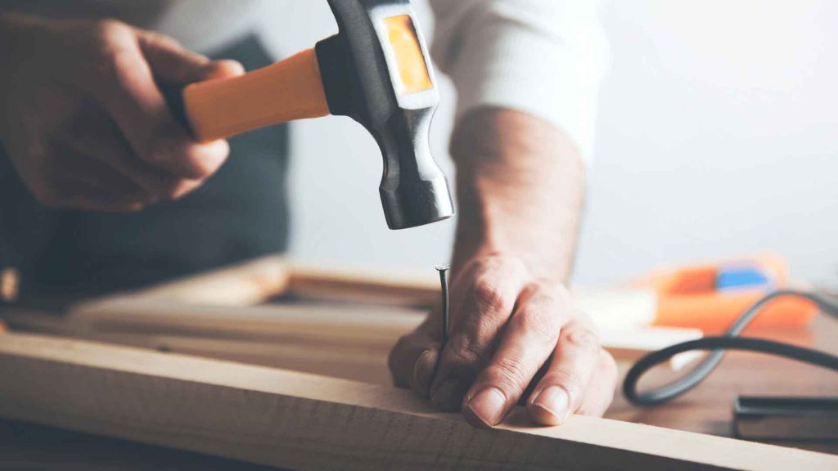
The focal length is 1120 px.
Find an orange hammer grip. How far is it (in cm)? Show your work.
Location: (257, 97)
Opposite edges: (186, 115), (321, 80)
Size in pixels = sqrt((321 - 186)**2 + (115 - 80)**2) = 139 px
Physical size ~ 8.5 cm
Depth = focal length * physical size / size in pixels = 1120 * 8.5 / 139 = 68.5 cm
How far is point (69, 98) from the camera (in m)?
0.772
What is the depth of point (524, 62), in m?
0.873
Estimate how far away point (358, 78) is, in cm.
61.9
